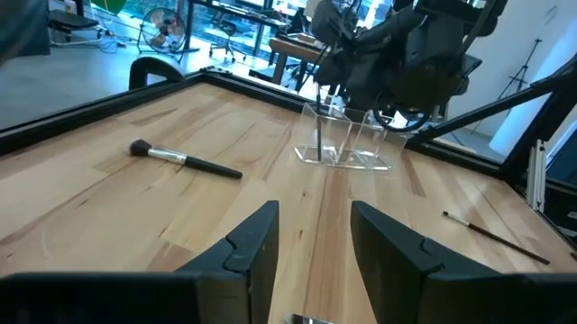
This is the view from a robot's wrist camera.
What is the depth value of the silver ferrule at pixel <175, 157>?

roughly 14 inches

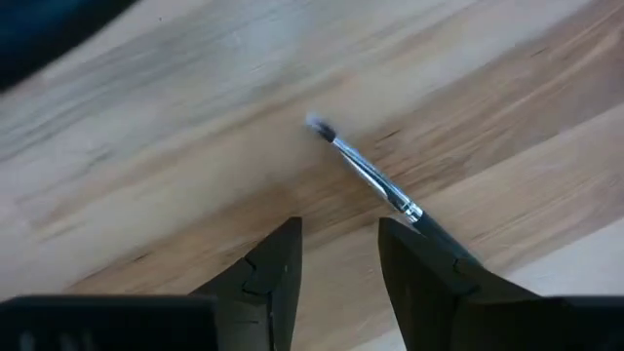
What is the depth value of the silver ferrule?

roughly 5 inches

